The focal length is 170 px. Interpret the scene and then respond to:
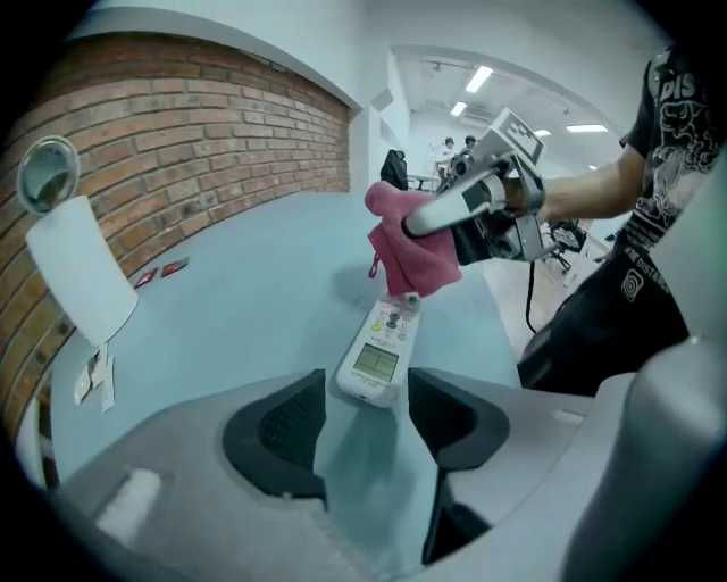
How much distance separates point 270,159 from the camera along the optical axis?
62.3cm

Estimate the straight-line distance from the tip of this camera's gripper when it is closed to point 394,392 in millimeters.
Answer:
28

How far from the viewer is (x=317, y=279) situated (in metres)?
0.243

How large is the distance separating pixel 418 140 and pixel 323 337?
14.886 feet

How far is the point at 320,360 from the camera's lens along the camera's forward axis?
0.147m

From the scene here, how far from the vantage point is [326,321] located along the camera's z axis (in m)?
0.185

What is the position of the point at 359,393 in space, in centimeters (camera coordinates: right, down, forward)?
(-0.6, 7.8, 11.2)

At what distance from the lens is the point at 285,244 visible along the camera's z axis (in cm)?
33.0

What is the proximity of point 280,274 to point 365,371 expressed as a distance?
0.201 meters

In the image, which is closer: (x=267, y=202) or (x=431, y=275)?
(x=431, y=275)

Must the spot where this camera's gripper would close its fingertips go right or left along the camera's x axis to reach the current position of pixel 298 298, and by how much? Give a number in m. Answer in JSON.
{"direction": "left", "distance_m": 0.097}

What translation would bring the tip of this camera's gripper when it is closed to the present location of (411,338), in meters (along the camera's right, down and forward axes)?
(0.032, -0.005, 0.040)

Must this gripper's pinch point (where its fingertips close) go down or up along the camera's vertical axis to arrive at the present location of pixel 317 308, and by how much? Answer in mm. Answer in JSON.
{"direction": "up", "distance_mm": 26}

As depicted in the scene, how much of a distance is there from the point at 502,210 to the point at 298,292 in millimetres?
260

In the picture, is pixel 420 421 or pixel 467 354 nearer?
pixel 420 421

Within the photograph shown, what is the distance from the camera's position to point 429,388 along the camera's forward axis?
0.069m

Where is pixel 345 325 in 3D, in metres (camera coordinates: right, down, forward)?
(-0.023, 0.044, 0.181)

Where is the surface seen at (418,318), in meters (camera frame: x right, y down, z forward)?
(0.052, 0.034, 0.169)

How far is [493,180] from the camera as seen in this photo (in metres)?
0.123

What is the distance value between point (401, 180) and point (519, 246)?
8.524 ft

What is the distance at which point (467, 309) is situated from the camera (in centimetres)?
20.7

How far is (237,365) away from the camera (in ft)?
0.434

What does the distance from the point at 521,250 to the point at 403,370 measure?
175 mm

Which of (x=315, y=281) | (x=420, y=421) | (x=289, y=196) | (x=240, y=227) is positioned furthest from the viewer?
(x=289, y=196)

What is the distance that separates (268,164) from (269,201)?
17.6 cm

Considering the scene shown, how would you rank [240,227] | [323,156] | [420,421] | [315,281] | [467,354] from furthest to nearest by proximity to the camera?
[323,156] > [240,227] > [315,281] > [467,354] > [420,421]

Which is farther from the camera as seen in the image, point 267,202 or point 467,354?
point 267,202
